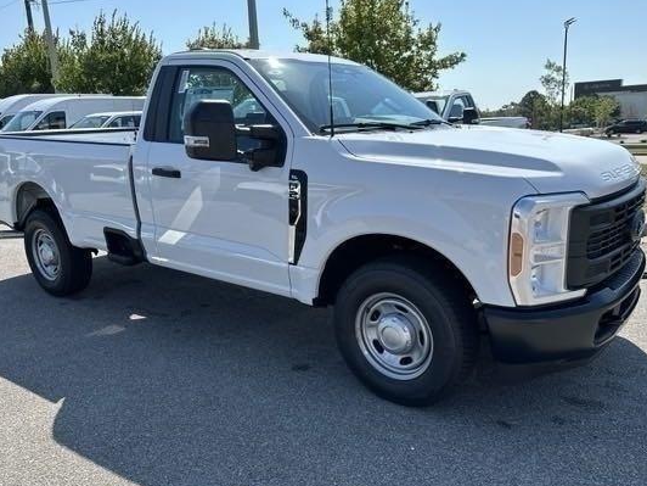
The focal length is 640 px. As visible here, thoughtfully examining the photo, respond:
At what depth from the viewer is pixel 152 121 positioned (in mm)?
4805

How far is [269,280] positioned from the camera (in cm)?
415

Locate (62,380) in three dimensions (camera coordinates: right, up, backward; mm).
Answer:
(-1725, -910, -4275)

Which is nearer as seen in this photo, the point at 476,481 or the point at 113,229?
the point at 476,481

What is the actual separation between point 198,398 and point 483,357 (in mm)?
1938

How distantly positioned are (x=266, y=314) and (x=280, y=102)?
2104 mm

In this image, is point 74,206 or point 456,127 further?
point 74,206

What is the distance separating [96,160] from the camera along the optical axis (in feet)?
17.2

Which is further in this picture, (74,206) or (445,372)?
(74,206)

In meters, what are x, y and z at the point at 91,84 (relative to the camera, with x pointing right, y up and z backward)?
(-9.99, 6.82, -27.97)

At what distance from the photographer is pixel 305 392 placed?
156 inches

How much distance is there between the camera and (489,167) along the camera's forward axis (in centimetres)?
321

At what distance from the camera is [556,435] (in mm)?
3351

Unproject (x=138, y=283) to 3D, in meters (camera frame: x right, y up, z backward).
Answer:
(-1.91, -0.41, -6.63)

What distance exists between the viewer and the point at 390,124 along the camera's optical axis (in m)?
4.20

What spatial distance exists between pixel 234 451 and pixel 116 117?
13244 millimetres

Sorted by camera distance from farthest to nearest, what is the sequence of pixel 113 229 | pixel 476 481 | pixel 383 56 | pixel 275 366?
1. pixel 383 56
2. pixel 113 229
3. pixel 275 366
4. pixel 476 481

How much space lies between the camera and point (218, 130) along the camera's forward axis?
375 centimetres

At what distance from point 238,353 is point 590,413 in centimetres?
239

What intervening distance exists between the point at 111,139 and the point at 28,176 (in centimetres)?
93

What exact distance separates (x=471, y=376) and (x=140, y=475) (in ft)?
6.76

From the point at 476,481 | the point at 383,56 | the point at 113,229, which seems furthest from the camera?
the point at 383,56

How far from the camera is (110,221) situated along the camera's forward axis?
5.28 m
